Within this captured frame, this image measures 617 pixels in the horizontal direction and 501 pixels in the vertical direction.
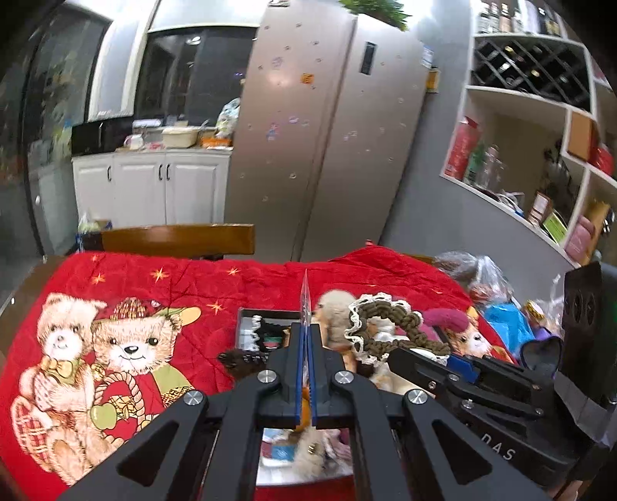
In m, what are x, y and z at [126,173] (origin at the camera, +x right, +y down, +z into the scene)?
(-1.213, -0.636, 1.194)

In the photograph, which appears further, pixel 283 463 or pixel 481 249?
pixel 481 249

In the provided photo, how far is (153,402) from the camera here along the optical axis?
0.611 feet

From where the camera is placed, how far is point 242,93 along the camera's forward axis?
0.81 metres

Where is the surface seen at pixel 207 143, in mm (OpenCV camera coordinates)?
(-660, -844, 1375)

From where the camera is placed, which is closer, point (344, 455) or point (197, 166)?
point (344, 455)

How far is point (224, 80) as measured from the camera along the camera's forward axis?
1.34 metres

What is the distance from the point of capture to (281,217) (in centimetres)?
120.8

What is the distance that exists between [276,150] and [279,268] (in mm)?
786

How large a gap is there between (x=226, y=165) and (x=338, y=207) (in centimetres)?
76.9

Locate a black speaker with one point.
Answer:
[582, 308]

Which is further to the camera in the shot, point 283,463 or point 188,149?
point 188,149

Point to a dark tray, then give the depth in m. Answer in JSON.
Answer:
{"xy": [266, 328], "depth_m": 0.266}

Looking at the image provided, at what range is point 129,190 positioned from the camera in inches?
49.91

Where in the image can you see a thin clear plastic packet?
(305, 297)

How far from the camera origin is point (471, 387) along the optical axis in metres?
0.09

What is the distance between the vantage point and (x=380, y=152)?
1.07 meters

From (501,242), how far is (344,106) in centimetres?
89.7

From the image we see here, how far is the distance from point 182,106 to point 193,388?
204.6 cm

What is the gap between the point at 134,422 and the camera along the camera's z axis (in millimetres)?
158
